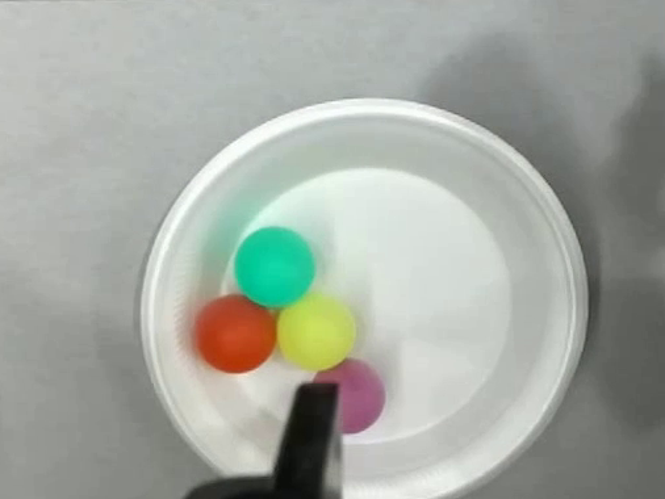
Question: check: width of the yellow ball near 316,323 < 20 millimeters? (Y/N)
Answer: N

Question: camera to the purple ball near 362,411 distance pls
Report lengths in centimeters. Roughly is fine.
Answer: 48 centimeters

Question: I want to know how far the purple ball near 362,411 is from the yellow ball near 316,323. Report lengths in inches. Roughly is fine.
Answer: 2 inches

